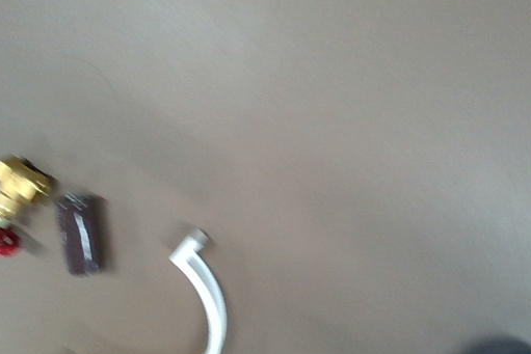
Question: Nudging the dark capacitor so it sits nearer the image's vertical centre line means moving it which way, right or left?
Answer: Right.

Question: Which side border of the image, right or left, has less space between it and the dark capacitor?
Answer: Left.

